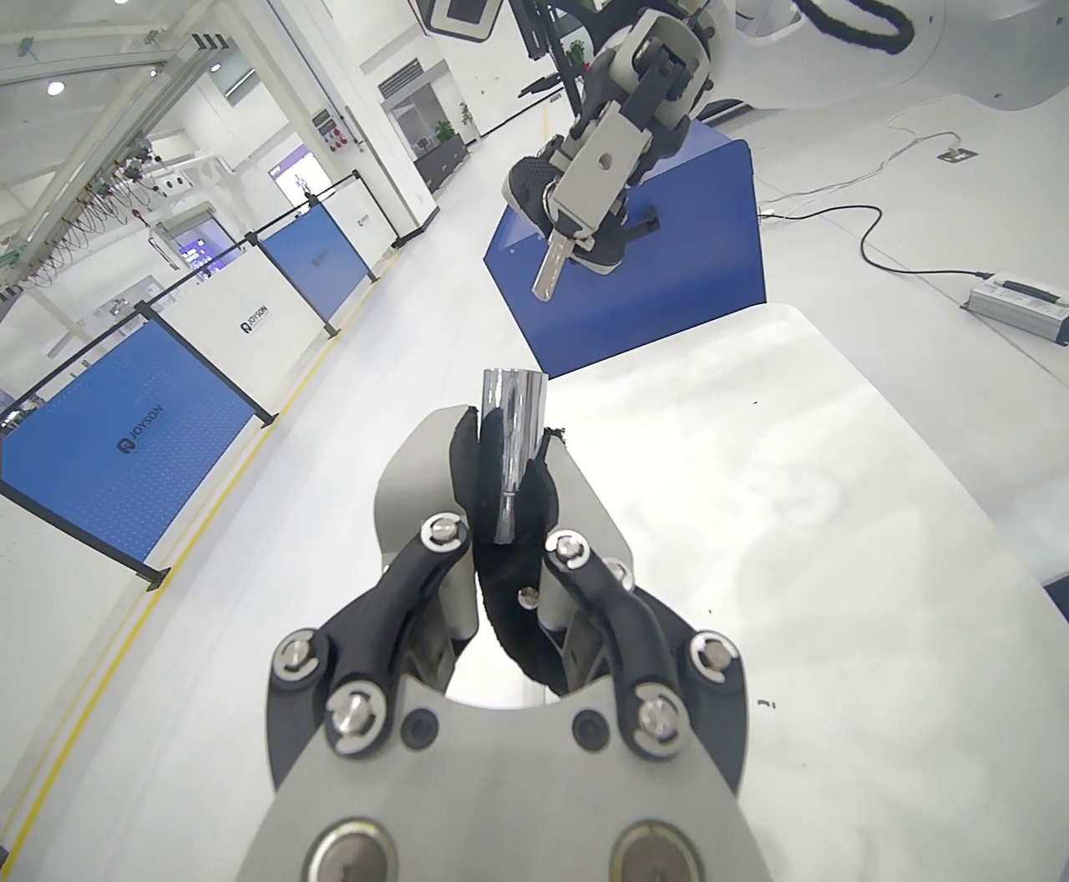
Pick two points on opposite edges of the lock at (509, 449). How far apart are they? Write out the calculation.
True span ≈ 5.0 cm
Edge pixels: (501, 543), (516, 369)
Apparent span = √((516 - 501)² + (543 - 369)²) = 175 px
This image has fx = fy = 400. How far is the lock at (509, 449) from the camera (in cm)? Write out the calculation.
Depth = focal length · true span / apparent span = 400 · 5.0 / 175 = 11.4 cm
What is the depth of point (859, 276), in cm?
136.3
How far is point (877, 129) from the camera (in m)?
1.999
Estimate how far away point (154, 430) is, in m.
2.555
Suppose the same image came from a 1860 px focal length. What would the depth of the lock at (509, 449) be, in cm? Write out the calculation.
Depth = focal length · true span / apparent span = 1860 · 5.0 / 175 = 53.1 cm
